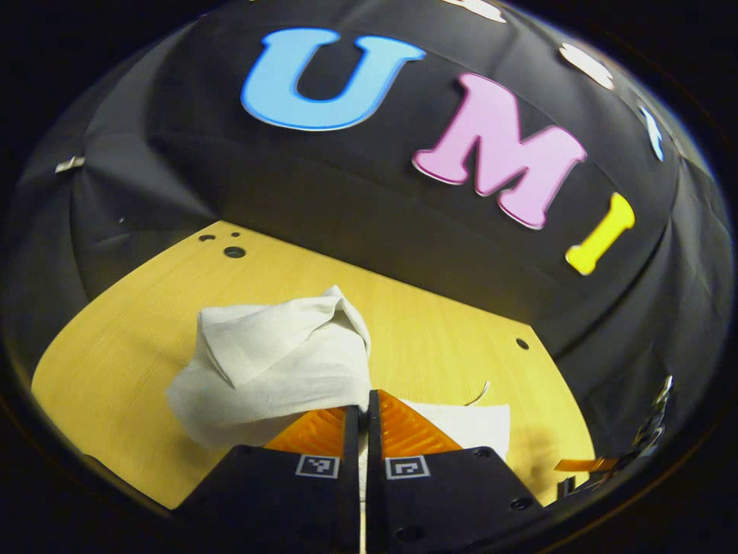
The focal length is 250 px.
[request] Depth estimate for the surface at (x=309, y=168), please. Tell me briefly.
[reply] The surface at (x=309, y=168) sits 437 mm from the camera.
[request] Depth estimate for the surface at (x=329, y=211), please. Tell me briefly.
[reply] The surface at (x=329, y=211) sits 512 mm from the camera.
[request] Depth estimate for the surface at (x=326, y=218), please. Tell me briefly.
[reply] The surface at (x=326, y=218) sits 523 mm from the camera.
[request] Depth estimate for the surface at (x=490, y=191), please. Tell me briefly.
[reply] The surface at (x=490, y=191) sits 416 mm from the camera.
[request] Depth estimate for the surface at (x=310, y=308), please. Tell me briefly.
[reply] The surface at (x=310, y=308) sits 149 mm from the camera.
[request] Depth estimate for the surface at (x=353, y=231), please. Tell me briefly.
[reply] The surface at (x=353, y=231) sits 541 mm from the camera.
